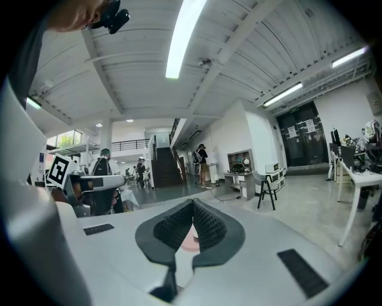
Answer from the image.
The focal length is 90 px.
is the spot at pixel (x=245, y=197) closer than 5 metres to the camera
(yes/no) yes
Estimate the camera's range to the spot at pixel (x=208, y=83). (in m) Leave out the unit. 1.66
Depth estimate for the spot at pixel (x=193, y=88), please. (in m) Leave out the unit. 2.02
Compute the depth of the spot at pixel (x=154, y=111) in camera coordinates. (in m) Leave out the unit. 2.51
